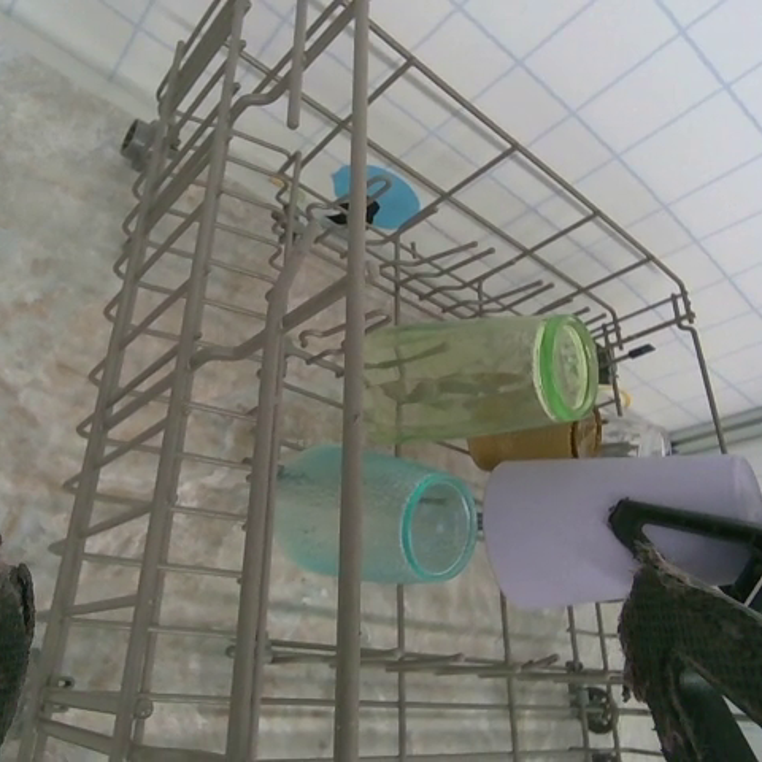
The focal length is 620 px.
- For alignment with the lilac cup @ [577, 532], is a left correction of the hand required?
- no
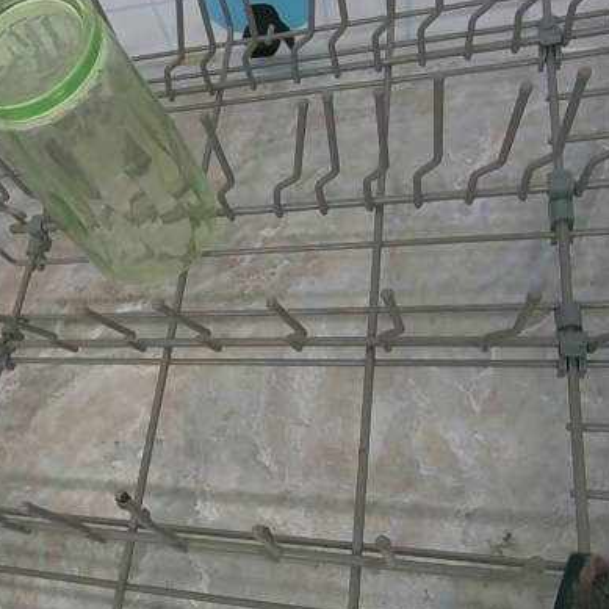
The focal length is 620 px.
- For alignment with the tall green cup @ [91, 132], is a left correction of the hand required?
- yes
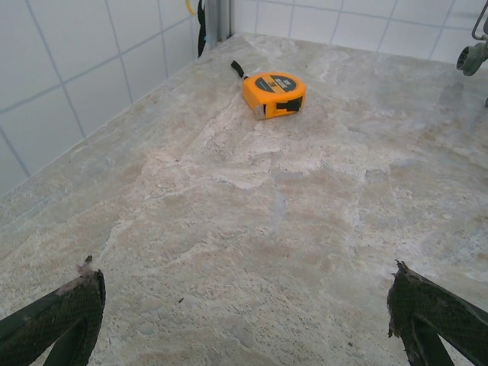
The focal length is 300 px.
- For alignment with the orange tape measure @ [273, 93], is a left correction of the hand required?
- no
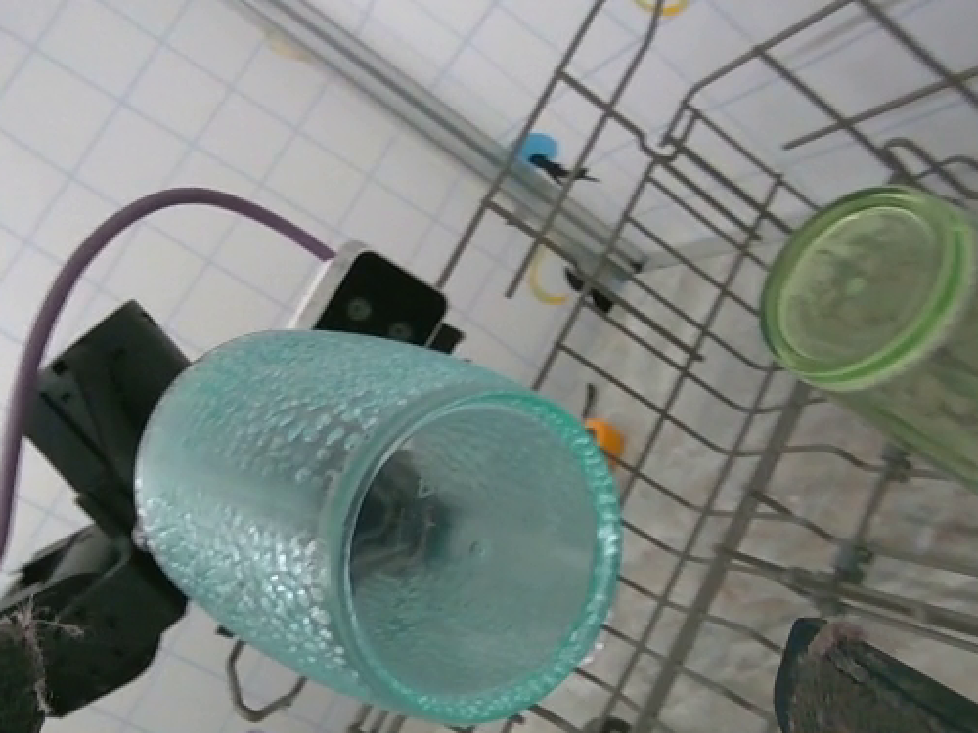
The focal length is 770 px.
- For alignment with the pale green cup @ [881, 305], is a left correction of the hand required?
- no
